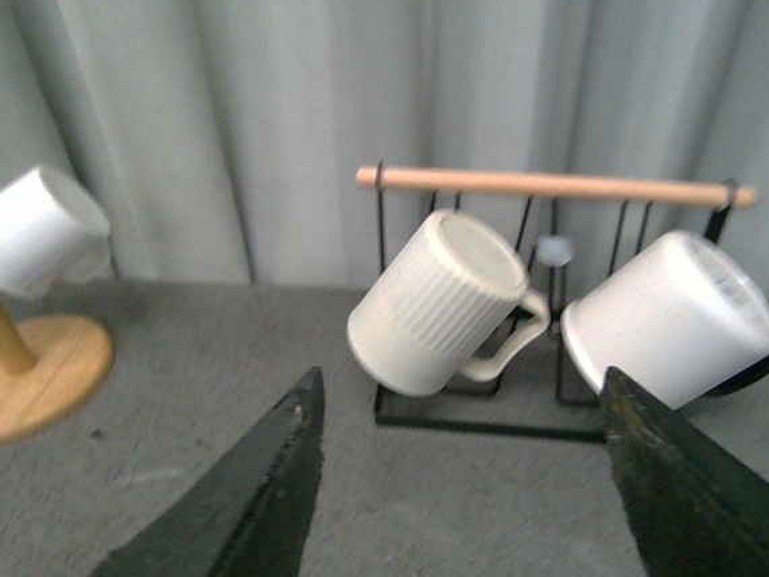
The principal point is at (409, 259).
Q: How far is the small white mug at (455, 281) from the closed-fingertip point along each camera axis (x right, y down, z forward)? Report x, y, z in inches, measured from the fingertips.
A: 0.7, -0.4, 7.7
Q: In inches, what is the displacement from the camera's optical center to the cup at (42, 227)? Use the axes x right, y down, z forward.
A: -9.6, -0.9, 13.9
